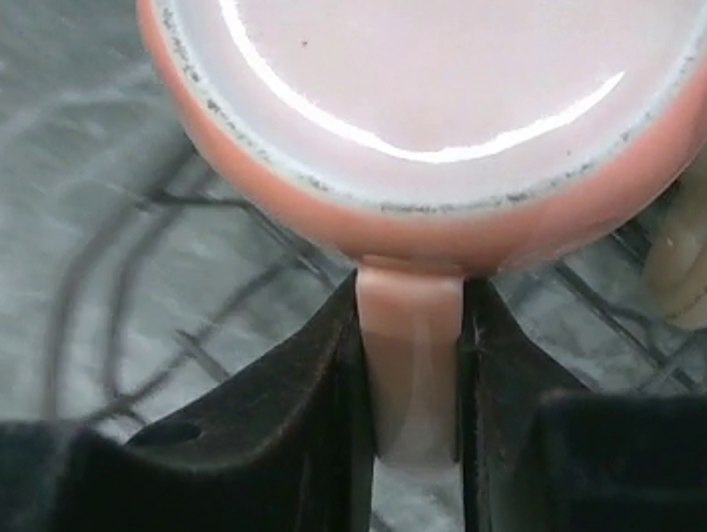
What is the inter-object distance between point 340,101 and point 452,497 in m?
0.226

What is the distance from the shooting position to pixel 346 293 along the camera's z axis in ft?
0.414

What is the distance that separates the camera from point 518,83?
0.298ft

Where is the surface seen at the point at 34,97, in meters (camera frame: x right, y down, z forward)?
(-0.119, -0.064, 0.308)

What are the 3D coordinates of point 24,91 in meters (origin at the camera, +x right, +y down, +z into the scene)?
(-0.123, -0.067, 0.308)

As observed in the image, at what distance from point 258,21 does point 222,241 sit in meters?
0.207

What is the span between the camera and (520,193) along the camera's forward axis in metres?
0.090

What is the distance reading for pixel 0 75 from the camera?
0.309 m

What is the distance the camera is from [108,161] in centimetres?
30.5

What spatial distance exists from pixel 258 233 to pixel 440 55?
0.210 m

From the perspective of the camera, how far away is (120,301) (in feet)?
1.009

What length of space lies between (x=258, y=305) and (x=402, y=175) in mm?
211

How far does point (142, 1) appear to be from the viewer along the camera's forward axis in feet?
0.332

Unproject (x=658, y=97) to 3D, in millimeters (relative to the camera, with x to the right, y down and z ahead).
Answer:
(36, -20, 87)

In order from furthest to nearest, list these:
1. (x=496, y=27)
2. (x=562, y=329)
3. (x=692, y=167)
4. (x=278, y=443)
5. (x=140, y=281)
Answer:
(x=140, y=281)
(x=562, y=329)
(x=692, y=167)
(x=496, y=27)
(x=278, y=443)

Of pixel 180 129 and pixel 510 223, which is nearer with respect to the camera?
pixel 510 223

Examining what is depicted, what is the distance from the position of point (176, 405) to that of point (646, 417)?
283mm

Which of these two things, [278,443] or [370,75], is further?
[370,75]

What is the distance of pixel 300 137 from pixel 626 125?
39 mm

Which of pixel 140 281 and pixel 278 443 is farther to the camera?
pixel 140 281

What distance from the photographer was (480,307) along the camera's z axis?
11.8cm

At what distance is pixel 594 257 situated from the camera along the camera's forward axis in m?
0.278

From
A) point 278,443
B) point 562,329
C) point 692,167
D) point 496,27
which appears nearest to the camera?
point 278,443
